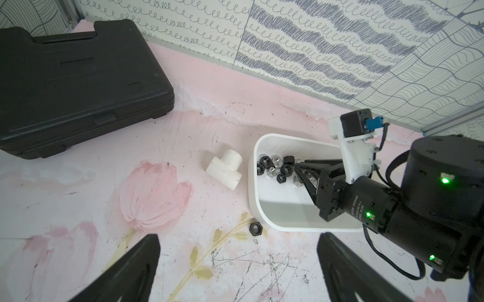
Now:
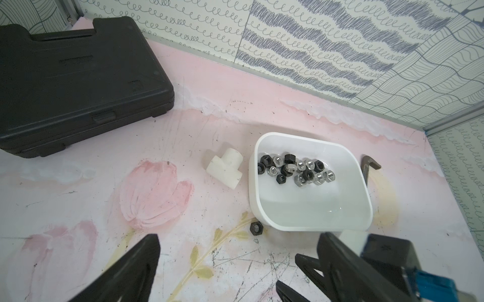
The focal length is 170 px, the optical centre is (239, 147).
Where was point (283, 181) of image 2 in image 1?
[284, 181]
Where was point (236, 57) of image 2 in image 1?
[235, 59]
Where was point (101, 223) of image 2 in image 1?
[102, 224]
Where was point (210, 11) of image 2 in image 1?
[210, 14]
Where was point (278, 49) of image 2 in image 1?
[277, 51]
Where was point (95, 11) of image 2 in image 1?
[96, 14]
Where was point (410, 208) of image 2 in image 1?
hidden
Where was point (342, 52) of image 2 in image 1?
[340, 54]
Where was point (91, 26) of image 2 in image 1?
[92, 29]
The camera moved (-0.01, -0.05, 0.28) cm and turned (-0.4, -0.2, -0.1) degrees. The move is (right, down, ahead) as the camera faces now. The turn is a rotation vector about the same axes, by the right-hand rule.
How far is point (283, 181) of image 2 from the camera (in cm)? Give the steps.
In image 1: (284, 181)
Lens distortion: small
Without the rotation = (284, 181) rotated by (0.4, 0.2, 0.1) degrees = (285, 180)
Parallax in x = 285 - 283 = 2 px, too small to triangulate
Depth by eye ≈ 36.2 cm
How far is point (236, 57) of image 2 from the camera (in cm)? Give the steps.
In image 1: (235, 59)
Lens distortion: small, but non-square pixels can throw off triangulation
Depth by eye ≈ 47.6 cm
